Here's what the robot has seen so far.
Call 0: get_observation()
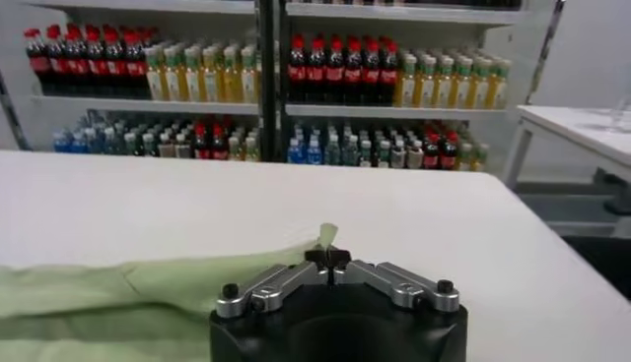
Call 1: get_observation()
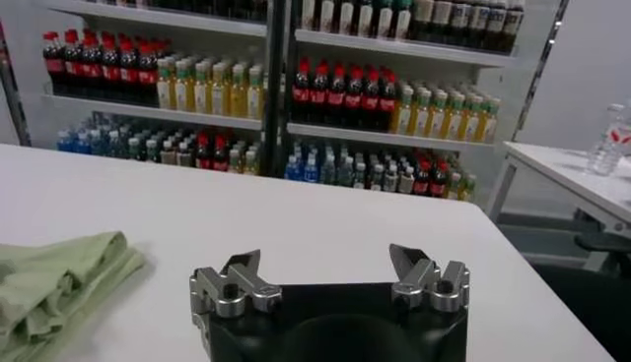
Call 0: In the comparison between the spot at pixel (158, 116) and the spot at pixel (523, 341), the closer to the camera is the spot at pixel (523, 341).
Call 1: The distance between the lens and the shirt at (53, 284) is 0.34 m.
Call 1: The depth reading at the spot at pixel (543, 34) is 1.14 m.
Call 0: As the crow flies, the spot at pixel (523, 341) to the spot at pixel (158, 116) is 1.62 m.
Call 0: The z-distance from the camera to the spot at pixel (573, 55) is 1.72 m.
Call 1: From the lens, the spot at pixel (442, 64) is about 1.57 m away.
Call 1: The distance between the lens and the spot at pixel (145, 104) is 1.31 m.
